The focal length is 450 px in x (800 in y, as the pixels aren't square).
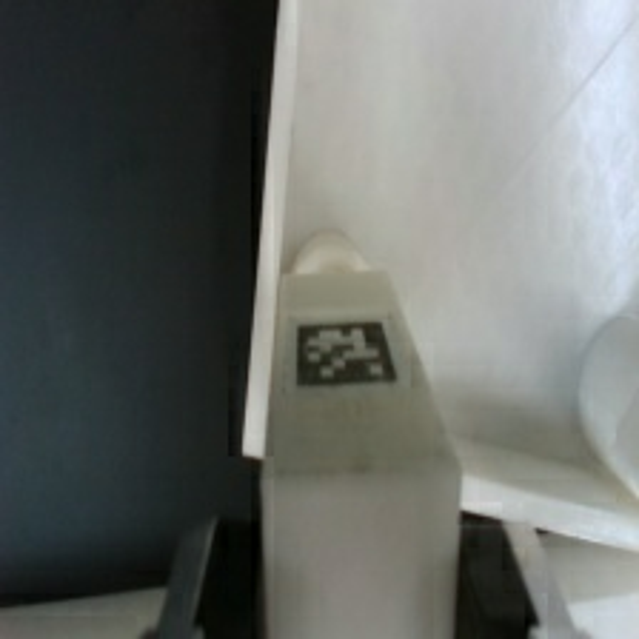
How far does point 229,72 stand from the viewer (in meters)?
0.16

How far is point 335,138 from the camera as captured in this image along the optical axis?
0.16 metres

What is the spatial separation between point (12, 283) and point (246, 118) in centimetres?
9.1

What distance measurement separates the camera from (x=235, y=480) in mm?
175

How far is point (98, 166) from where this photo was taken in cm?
16.0

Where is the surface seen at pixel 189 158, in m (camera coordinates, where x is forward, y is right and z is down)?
(0.162, -0.048, -0.031)

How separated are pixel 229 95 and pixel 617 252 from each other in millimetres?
149

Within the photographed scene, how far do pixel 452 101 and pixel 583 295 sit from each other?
6.6 cm

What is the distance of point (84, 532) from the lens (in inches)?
6.81

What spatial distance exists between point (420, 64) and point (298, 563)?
0.12 m

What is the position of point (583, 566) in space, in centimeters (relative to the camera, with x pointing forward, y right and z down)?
(16.7, 9.6, 5.2)

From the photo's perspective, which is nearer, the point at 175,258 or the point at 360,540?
the point at 360,540

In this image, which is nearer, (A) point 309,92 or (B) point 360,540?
(B) point 360,540

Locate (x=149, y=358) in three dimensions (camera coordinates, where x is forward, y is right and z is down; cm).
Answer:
(16.8, -6.5, 0.9)

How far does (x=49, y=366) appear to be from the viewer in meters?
0.17

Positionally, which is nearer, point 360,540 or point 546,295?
point 360,540

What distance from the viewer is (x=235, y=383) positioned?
0.17 metres

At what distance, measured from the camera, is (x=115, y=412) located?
0.17 metres

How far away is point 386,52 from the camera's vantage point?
0.16 m

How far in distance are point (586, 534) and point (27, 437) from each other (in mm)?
201

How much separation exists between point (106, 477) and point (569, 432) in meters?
0.18
